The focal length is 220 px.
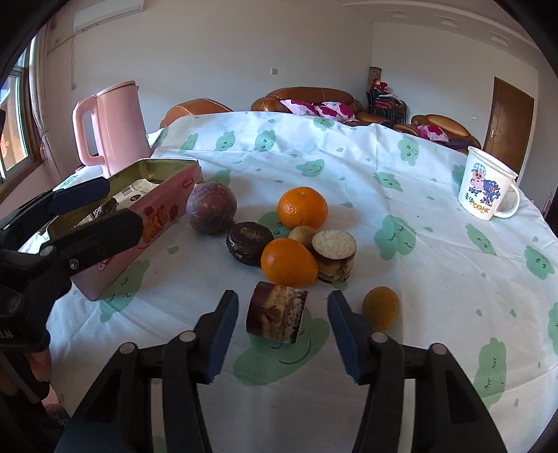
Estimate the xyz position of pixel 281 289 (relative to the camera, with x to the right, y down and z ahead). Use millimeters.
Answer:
(0, 27, 117)

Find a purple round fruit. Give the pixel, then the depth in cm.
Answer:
[210,208], 17.4 cm

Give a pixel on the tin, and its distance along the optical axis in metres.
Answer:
(146,223), 0.183 metres

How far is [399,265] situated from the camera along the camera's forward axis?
0.16 meters

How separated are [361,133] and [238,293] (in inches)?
13.96

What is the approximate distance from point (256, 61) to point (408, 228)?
2.96m

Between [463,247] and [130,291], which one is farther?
[463,247]

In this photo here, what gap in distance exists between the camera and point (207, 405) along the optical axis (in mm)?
89

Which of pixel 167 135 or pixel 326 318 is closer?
pixel 326 318

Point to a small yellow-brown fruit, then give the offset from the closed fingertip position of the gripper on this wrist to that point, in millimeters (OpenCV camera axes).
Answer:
(380, 307), offset (61, 6, -9)

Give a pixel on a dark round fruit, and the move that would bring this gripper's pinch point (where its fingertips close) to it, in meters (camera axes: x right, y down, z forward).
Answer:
(249, 242), offset (-0.026, -0.035, 0.034)

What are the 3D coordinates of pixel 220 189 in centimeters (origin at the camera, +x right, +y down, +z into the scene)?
(-5.5, -4.5, 18.1)

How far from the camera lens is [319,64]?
2.52 metres

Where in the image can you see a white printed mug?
(488, 188)

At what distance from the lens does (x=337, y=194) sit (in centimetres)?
25.8

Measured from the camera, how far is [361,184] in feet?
0.87

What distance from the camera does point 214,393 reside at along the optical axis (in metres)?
0.10

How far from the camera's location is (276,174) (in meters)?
0.30

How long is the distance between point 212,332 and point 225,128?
1.520 feet

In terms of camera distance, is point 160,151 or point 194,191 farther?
point 160,151

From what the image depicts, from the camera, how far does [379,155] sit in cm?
34.0

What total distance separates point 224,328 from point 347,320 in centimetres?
5.3

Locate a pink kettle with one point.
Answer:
(111, 128)
